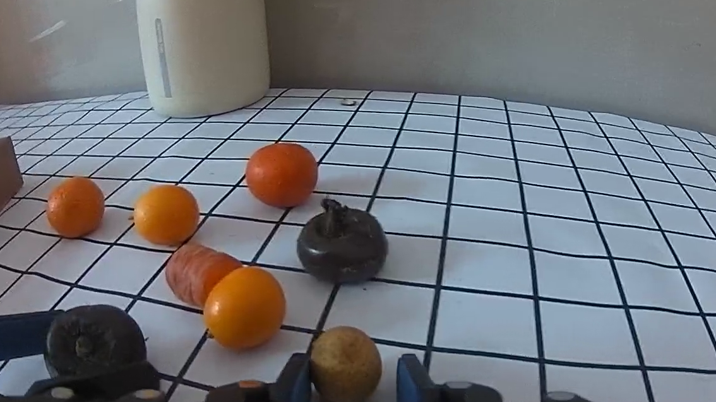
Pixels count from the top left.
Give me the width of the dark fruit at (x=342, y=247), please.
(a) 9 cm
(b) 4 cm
(b) 4 cm
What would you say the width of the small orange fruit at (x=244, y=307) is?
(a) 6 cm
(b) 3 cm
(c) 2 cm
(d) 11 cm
(b) 3 cm
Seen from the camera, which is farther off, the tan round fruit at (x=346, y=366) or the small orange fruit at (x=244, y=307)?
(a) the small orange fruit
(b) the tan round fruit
(a) the small orange fruit
